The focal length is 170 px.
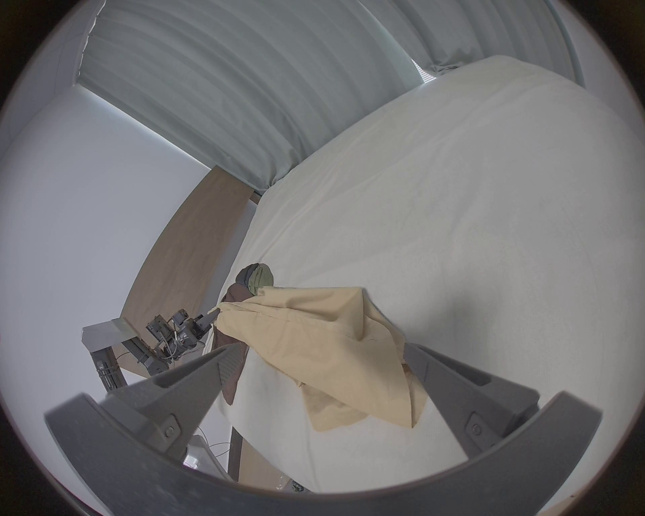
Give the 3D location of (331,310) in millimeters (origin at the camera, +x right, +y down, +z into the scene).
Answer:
(16, 92, 297)

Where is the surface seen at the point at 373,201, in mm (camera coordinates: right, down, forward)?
(132, -144, 419)

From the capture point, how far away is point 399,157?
16.93 inches

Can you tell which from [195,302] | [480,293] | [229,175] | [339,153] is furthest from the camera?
[229,175]

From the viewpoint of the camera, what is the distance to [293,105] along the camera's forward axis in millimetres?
825

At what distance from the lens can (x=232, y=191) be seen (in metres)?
1.219

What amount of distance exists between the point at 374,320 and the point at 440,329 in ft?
0.313

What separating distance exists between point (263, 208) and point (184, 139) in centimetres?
85.9

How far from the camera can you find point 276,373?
1.210 feet

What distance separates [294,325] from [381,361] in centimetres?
15.2

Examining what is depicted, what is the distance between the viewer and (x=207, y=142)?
1.011 metres

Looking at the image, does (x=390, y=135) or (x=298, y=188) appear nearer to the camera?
(x=390, y=135)

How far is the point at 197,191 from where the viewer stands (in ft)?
3.350

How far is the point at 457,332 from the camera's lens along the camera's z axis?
0.596 ft

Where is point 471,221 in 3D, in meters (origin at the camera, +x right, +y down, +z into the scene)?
(0.245, -0.060, 0.227)

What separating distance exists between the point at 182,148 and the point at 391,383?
1.753 meters

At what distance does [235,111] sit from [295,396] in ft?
4.712

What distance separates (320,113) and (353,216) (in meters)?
0.878

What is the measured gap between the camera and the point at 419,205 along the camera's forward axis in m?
0.316

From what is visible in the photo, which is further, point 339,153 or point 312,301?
point 339,153

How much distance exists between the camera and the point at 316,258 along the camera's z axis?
469mm

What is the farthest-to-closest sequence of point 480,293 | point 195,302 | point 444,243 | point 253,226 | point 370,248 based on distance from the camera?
point 253,226
point 195,302
point 370,248
point 444,243
point 480,293
